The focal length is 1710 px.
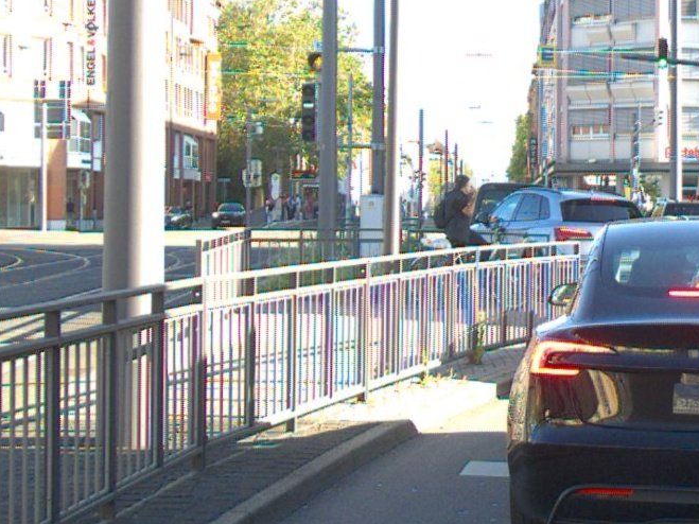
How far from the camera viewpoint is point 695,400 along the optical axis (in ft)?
21.7

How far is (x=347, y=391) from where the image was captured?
11599 millimetres

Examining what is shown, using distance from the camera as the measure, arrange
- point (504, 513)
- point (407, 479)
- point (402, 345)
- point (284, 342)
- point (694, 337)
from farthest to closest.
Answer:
point (402, 345)
point (284, 342)
point (407, 479)
point (504, 513)
point (694, 337)

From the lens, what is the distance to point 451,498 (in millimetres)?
8979

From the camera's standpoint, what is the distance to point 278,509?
8.13 meters

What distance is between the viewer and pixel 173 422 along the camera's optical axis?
335 inches

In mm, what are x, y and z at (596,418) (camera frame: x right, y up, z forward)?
(990, -604, 6847)

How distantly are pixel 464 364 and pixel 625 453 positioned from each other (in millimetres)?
7561

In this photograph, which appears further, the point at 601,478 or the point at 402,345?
the point at 402,345

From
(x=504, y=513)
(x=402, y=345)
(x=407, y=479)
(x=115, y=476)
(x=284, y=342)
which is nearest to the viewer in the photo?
(x=115, y=476)

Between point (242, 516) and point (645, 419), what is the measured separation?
6.58ft

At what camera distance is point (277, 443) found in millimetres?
9988

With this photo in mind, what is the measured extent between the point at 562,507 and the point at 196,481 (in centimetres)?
241

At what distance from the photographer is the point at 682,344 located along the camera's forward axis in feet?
22.3

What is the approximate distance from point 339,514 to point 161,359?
1.12 metres

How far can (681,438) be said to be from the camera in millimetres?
6753

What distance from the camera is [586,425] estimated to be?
687cm

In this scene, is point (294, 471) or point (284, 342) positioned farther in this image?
point (284, 342)

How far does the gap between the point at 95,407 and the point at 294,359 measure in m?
3.02

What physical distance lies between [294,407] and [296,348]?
33cm

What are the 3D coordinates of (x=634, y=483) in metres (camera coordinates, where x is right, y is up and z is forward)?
(1.14, -0.85, 6.80)

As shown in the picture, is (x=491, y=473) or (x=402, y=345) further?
(x=402, y=345)

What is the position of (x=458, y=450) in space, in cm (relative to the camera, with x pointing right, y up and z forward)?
(67, -110, 1055)
